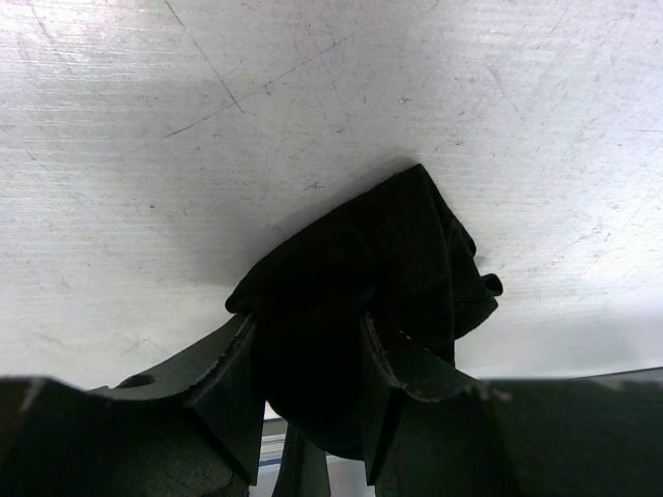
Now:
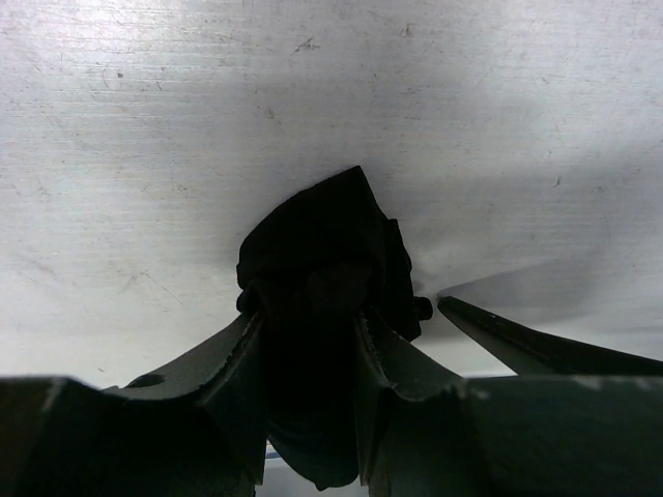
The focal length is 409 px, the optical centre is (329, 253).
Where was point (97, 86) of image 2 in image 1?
[130, 214]
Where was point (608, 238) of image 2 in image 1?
[539, 299]
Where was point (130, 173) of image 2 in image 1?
[147, 271]
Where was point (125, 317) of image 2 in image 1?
[123, 371]
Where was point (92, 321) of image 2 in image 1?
[90, 376]
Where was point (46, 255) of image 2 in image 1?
[57, 330]
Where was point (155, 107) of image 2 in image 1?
[179, 226]
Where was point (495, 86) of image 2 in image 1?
[460, 208]
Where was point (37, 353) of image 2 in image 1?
hidden
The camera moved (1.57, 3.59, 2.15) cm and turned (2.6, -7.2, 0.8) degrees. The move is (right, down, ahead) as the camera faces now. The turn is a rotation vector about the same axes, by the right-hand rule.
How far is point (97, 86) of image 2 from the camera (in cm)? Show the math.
In image 1: (130, 214)
Lens distortion: small
With the camera's turn undone = (130, 214) rotated by (-2.6, 7.2, -0.8) degrees = (190, 236)
Parallax in y = 236 - 86 = 150 px
Pixels from centre = 236 - 253 = -17 px
Depth = (focal length * move down - pixels from centre * move ahead) / parallax = (409 * 3.59 - (-17) * 2.15) / 150 = (1468.31 - (-36.55)) / 150 = 1504.86 / 150 = 10.0 cm
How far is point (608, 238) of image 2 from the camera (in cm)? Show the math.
In image 1: (539, 299)
Lens distortion: small
With the camera's turn undone = (539, 299) rotated by (-2.6, 7.2, -0.8) degrees = (611, 319)
Parallax in y = 319 - 238 = 81 px
Pixels from centre = 319 - 253 = 66 px
Depth = (focal length * move down - pixels from centre * move ahead) / parallax = (409 * 3.59 - 66 * 2.15) / 81 = (1468.31 - 141.9) / 81 = 1326.41 / 81 = 16.4 cm
